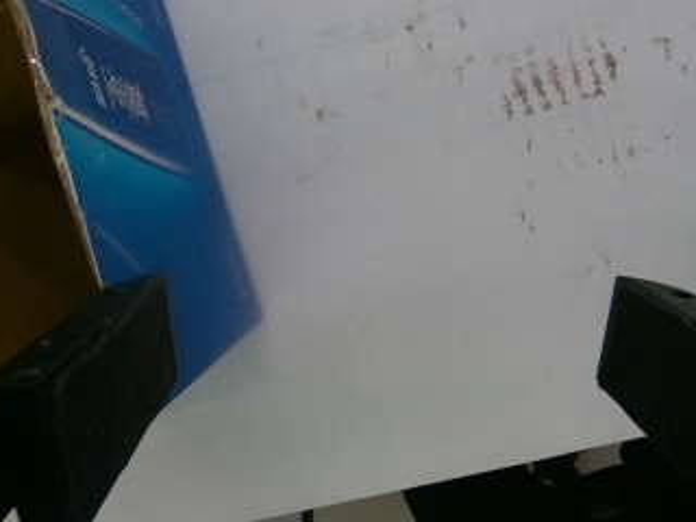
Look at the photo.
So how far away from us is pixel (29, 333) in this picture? 9.1 in
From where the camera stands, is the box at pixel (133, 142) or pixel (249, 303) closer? the box at pixel (133, 142)
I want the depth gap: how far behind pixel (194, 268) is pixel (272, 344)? 3.6 in
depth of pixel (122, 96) 7.7 in
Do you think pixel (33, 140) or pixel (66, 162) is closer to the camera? pixel (66, 162)
